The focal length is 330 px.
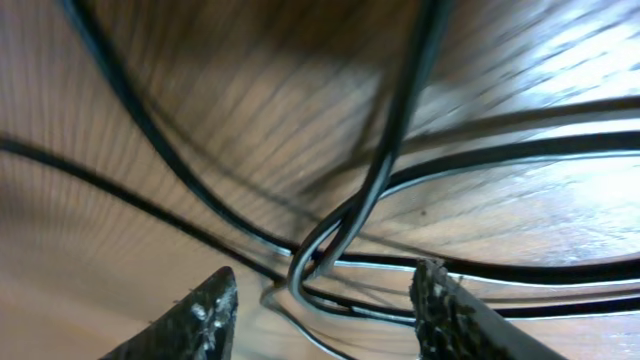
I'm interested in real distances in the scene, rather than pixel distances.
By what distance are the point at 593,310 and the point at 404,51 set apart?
0.397 ft

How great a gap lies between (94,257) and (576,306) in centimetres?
28.1

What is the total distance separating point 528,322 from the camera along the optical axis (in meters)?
0.136

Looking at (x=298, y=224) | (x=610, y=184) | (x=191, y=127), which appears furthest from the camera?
(x=298, y=224)

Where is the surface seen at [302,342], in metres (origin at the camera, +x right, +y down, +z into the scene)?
(-0.012, 0.140, 0.276)

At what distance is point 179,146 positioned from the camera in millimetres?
101

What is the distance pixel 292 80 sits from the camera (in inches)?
2.82

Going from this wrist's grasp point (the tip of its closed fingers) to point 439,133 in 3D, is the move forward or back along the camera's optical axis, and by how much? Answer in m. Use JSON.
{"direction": "back", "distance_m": 0.022}

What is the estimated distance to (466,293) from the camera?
7.4 centimetres

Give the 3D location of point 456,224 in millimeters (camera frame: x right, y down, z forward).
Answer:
(42, 14, 97)

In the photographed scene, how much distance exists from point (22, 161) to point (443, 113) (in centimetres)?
17.0

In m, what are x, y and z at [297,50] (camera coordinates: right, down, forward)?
(-0.004, -0.026, 0.066)

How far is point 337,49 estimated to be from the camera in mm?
63

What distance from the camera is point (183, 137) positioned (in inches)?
3.83

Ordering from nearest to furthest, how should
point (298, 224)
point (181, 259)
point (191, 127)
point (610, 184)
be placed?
point (610, 184), point (191, 127), point (298, 224), point (181, 259)

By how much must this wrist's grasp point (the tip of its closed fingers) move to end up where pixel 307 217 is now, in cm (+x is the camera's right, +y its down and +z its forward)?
(-0.3, -2.1, 2.0)

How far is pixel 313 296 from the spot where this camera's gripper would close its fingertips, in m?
0.073

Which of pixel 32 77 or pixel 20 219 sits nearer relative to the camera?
pixel 32 77

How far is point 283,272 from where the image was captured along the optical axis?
0.162 m

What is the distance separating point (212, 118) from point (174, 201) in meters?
0.059

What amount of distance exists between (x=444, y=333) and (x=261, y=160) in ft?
0.218

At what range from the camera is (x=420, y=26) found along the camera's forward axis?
0.056 m

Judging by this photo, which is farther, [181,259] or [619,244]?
[181,259]

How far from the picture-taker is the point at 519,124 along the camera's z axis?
0.066m

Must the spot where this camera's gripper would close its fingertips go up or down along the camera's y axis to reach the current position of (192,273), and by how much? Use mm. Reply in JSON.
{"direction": "down", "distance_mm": 25}

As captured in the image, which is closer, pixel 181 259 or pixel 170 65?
pixel 170 65
